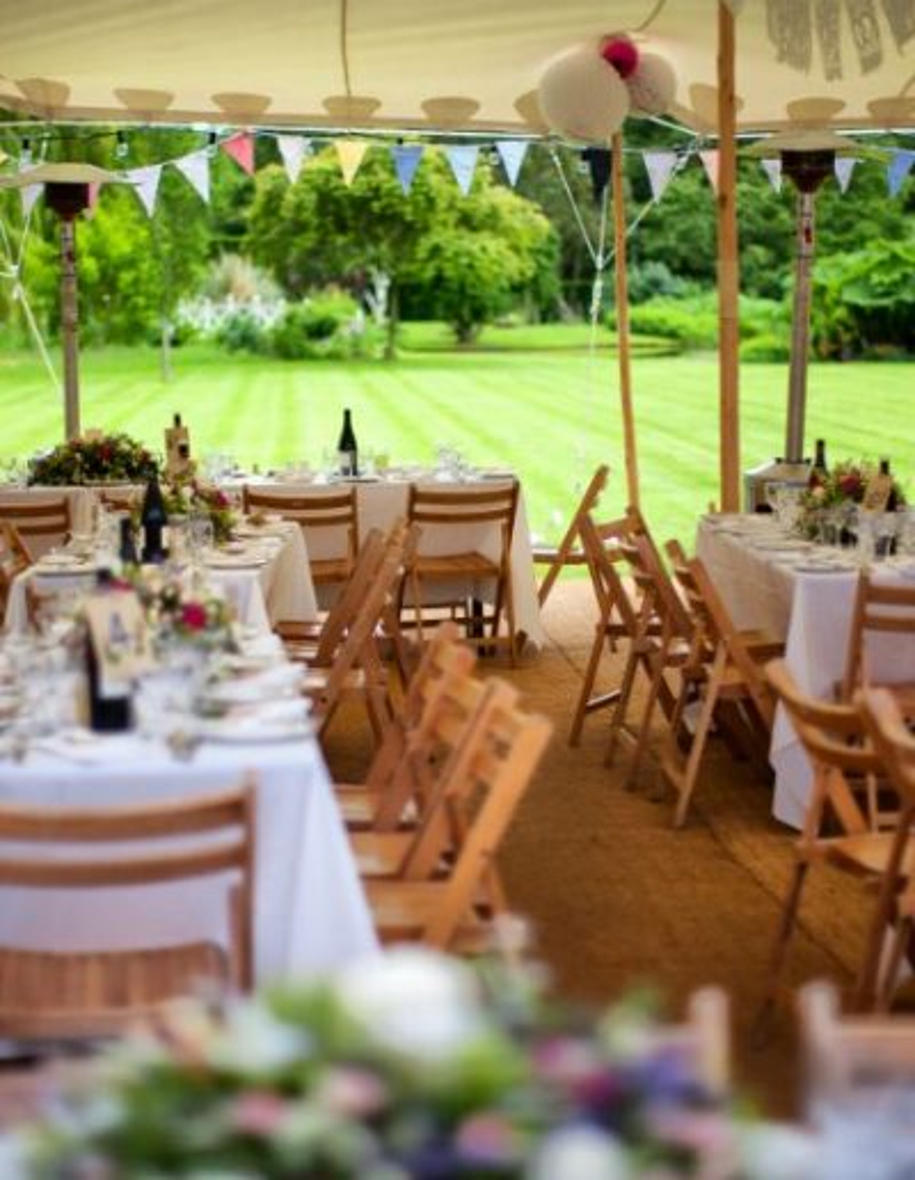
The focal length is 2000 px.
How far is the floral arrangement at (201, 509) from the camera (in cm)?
794.1
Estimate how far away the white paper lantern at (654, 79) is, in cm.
968.0
